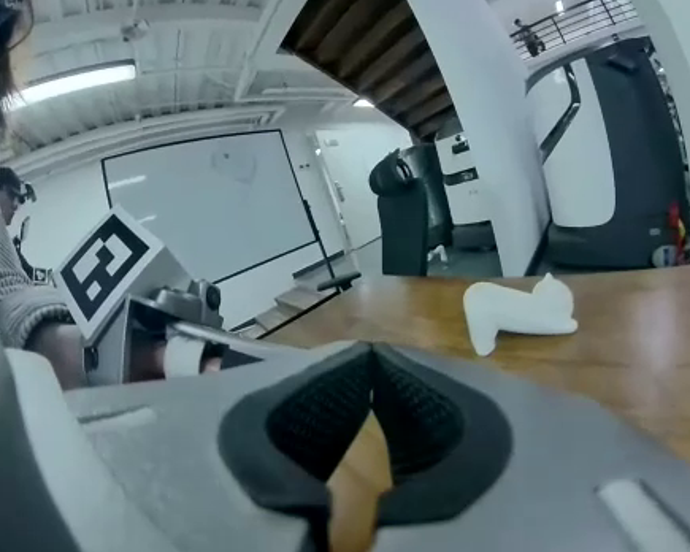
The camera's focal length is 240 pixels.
From where the picture was taken, the dark office chair at pixel (411,208) is about 85 cm away.
Of point (530,235) and point (417,49), the camera is closer to point (530,235).
The dark office chair at pixel (411,208) and point (299,202) sit about 100 cm from each other.
Relative to the camera, point (348,157) sits at a depth of 353 cm.
The range offset of point (173,165) beyond point (546,322) is 89 cm.
Point (243,267) has a depth from the camera of 143 cm.
The distance between the lens and point (299,202) is 162 cm.
